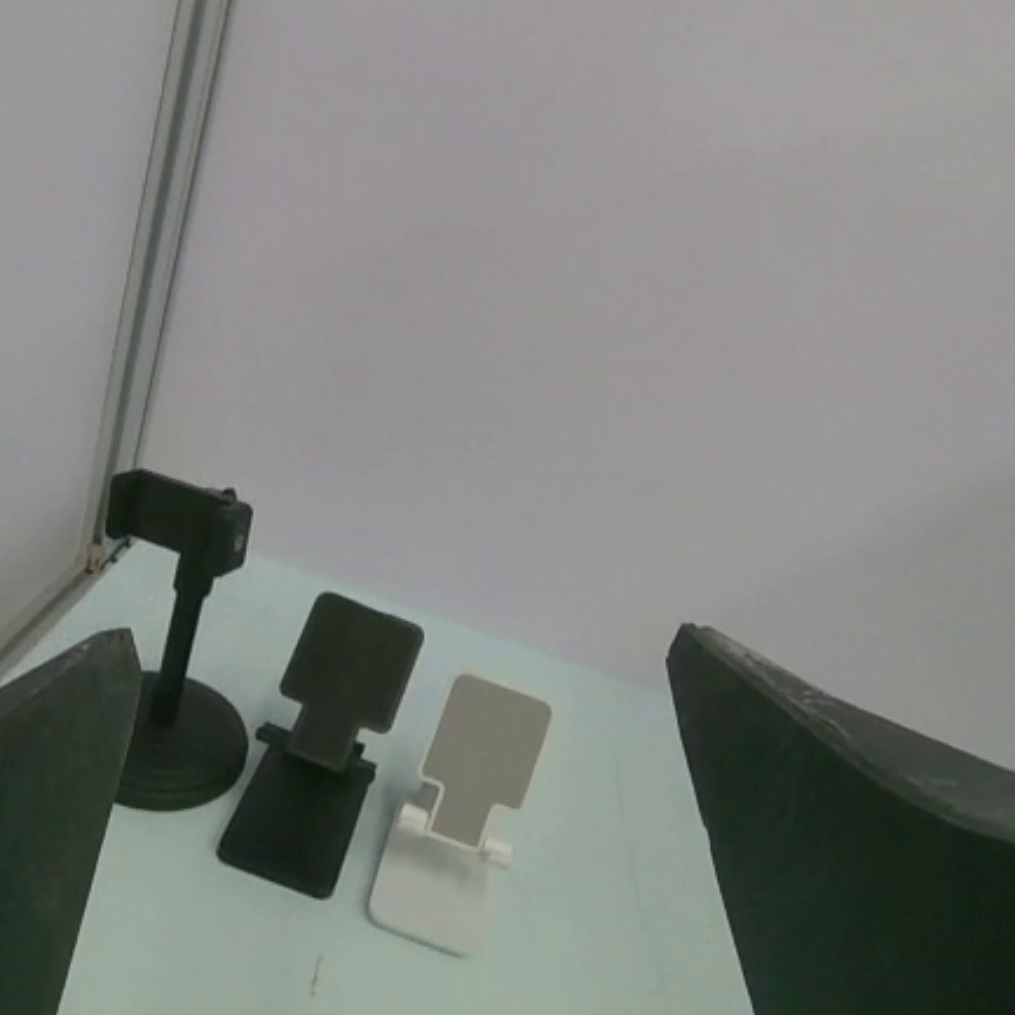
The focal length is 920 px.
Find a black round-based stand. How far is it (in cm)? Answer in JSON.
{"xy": [184, 765], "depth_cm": 54.3}
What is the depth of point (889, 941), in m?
0.080
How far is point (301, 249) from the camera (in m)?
0.691
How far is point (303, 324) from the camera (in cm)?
71.5
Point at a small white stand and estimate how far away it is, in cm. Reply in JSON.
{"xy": [430, 896], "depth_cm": 52.9}
